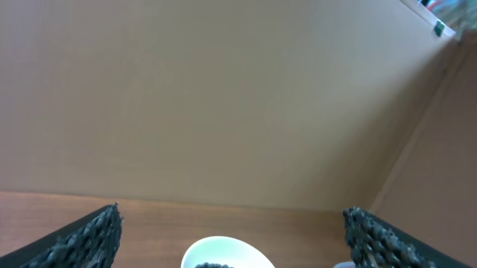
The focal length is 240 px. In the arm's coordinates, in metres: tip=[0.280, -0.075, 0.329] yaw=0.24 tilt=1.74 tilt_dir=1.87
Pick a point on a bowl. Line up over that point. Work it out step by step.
Bowl: at (222, 250)
Spot straight below the gripper: below the image
Gap right in the image ≈ 0.056 m
Gap up in the image ≈ 0.283 m
Image right, in the arm's axes = (cos(yaw), sin(yaw)) = (cos(0.24), sin(0.24)) = (0.971, 0.238)
Image up, in the arm's axes = (-sin(yaw), cos(yaw)) = (-0.238, 0.971)
Move = gap right × image right + gap up × image up = 0.056 × (0.971, 0.238) + 0.283 × (-0.238, 0.971) = (-0.013, 0.288) m
Goal = tip + move = (0.280, -0.075) + (-0.013, 0.288) = (0.267, 0.213) m
Distance to move = √((-0.013)² + 0.288²) = 0.288 m
Lined up before moving (within 0.02 m)? 0.288 ≥ 0.02, so no
